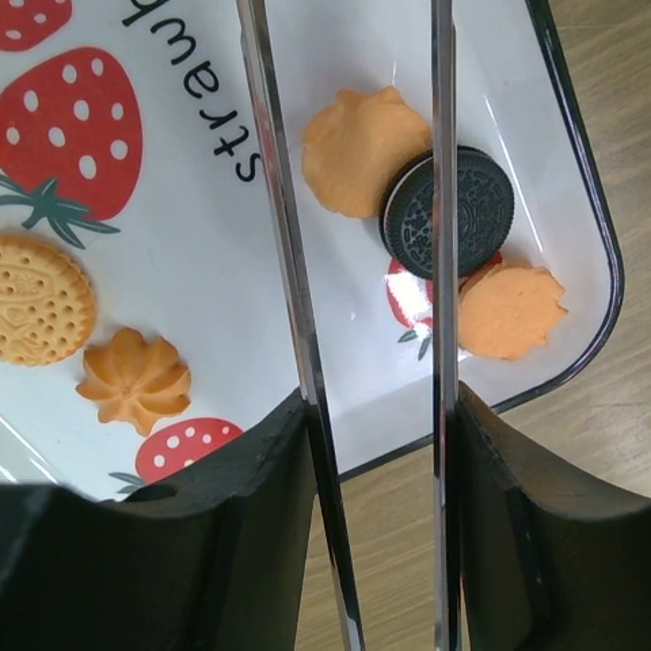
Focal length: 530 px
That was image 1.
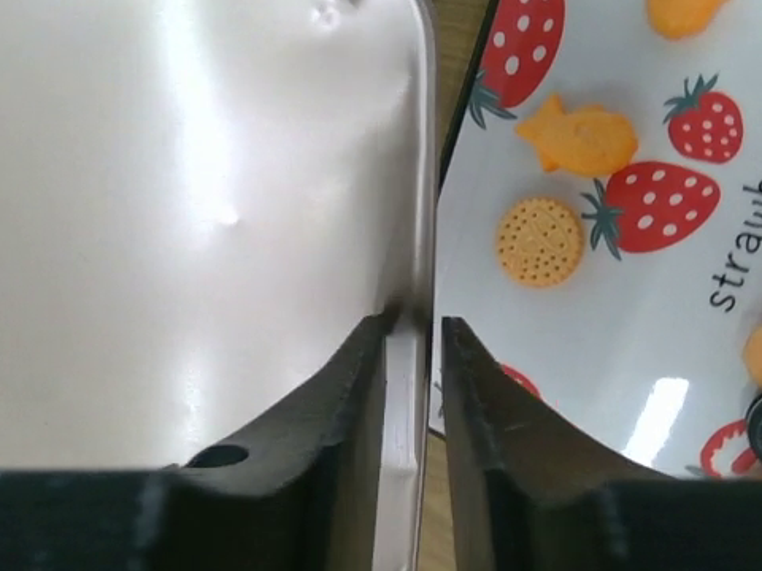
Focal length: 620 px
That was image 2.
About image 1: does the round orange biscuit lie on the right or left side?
left

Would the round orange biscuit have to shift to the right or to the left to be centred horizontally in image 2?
left

